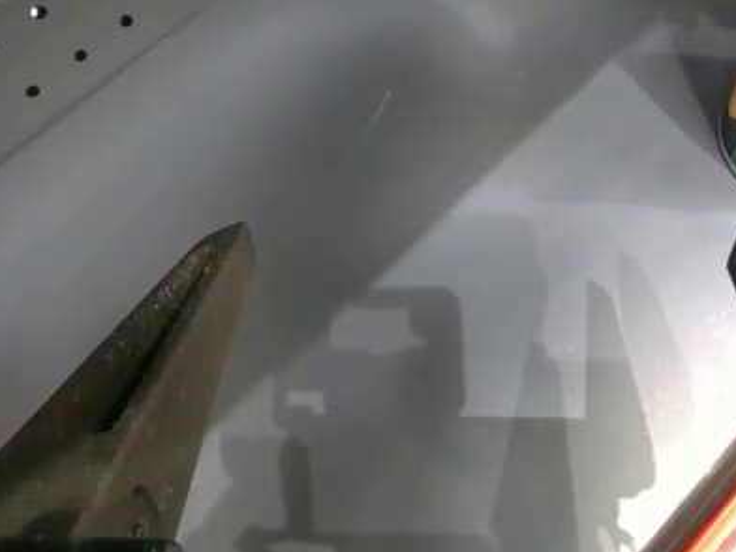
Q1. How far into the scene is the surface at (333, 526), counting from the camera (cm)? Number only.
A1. 20

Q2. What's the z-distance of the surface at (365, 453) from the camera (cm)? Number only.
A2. 20

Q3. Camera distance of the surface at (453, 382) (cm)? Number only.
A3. 21

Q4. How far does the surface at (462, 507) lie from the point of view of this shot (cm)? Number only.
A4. 19

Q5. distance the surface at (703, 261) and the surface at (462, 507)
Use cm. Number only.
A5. 12

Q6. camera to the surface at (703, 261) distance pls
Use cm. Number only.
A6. 21

